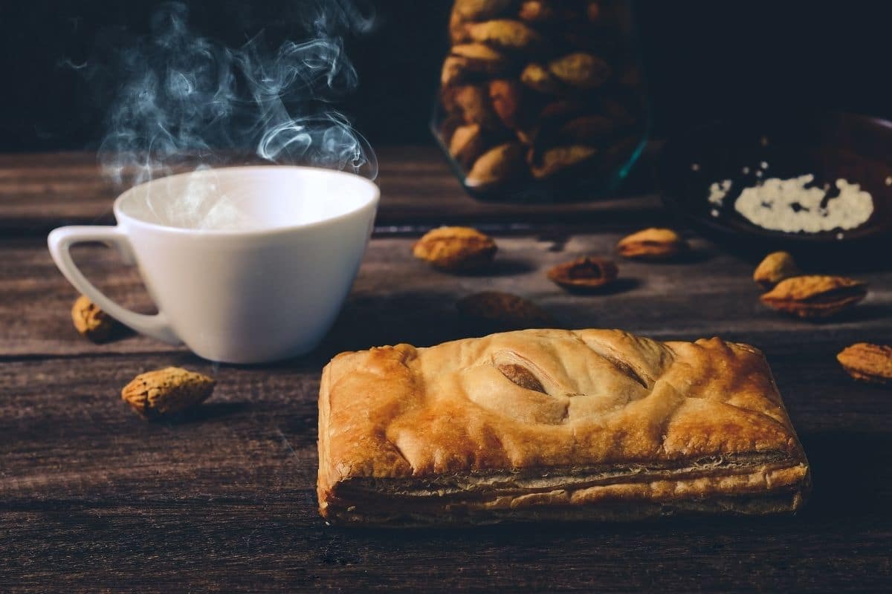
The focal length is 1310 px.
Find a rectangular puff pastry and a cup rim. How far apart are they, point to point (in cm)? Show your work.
Rectangular puff pastry: pixel (553, 433), depth ≈ 36.6 cm
Cup rim: pixel (249, 232), depth ≈ 42.1 cm
Difference across the image ≈ 11.0 cm
Depth difference = 42.1 − 36.6 = 5.5 cm
Straight-line distance = √(difference across the image² + depth difference²) = √(11.0² + 5.5²) = 12.3 cm
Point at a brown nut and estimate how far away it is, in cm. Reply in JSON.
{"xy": [815, 295], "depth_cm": 48.1}
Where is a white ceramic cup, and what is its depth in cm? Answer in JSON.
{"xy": [236, 257], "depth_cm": 42.4}
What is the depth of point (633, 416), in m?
0.370
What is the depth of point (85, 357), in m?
0.472
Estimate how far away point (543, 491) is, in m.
0.365
